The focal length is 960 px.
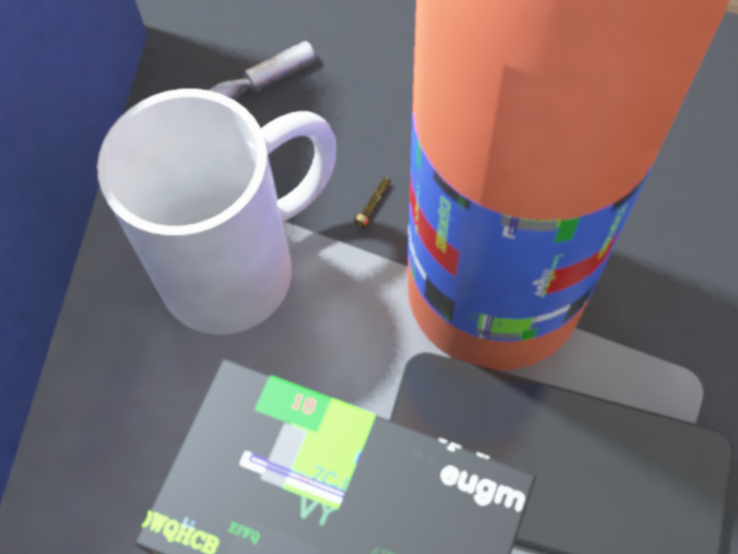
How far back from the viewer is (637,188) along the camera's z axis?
1.083ft

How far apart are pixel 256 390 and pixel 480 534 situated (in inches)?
3.16

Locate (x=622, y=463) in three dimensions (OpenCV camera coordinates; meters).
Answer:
(0.115, 0.084, 0.432)

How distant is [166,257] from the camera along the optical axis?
394 mm

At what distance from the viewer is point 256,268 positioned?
0.43m

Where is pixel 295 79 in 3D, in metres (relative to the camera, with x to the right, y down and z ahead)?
(-0.041, -0.110, 0.535)

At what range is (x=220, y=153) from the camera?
43.8cm

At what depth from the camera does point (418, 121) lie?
325 millimetres

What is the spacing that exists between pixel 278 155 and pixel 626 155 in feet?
0.85

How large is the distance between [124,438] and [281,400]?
0.18 metres

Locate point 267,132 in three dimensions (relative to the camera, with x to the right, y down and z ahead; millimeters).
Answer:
(-43, -62, 408)

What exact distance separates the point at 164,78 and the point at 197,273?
0.577 ft

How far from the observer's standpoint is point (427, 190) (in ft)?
1.14

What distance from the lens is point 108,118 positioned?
508 mm

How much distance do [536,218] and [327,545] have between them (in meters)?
0.13

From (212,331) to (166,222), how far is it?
0.06m

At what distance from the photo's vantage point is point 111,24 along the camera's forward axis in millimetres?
495

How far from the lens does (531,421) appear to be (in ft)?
1.45
